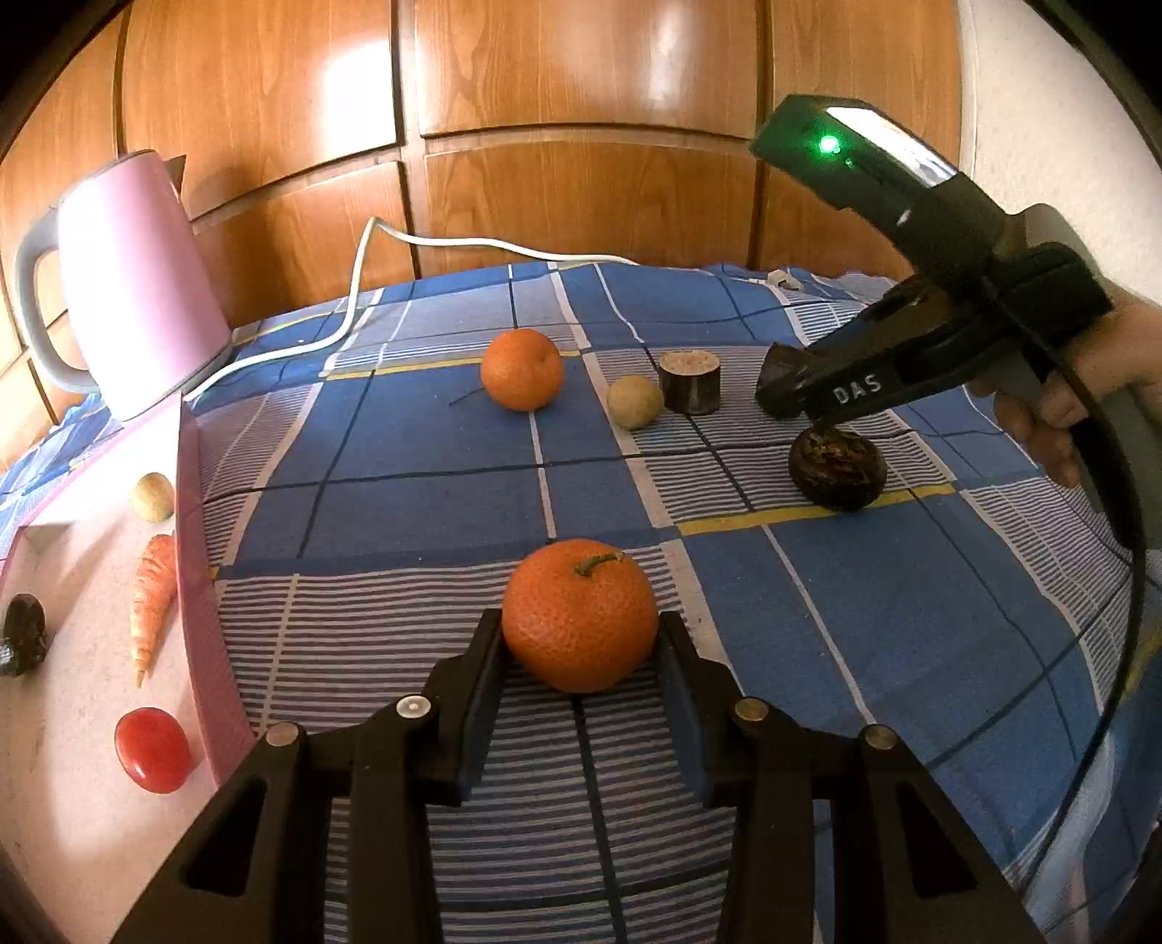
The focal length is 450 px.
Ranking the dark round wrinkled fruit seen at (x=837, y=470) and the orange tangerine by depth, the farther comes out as the dark round wrinkled fruit.
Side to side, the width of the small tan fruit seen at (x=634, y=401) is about 3 cm.
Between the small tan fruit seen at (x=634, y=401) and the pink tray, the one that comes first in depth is the pink tray.
